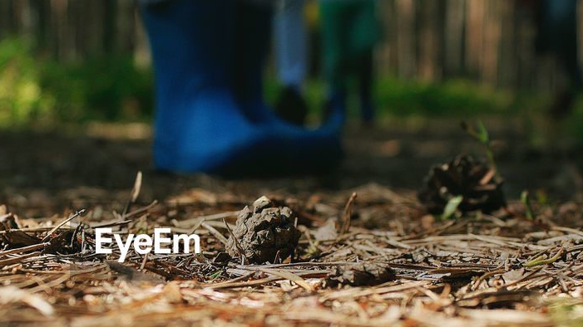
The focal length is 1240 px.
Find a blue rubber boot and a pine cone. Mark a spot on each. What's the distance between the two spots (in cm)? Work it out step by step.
Blue rubber boot: pixel (214, 102), depth: about 127.5 cm
Pine cone: pixel (462, 186), depth: about 103.1 cm
Offset in the image plane: about 23.1 cm
Depth offset = 127.5 - 103.1 = 24.4 cm
Straight-line distance = sqrt(offset in the image plane^2 + depth offset^2) = sqrt(23.1^2 + 24.4^2) = 33.6 cm
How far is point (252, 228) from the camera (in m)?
0.884
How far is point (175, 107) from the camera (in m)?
1.306
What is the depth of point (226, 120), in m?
1.257
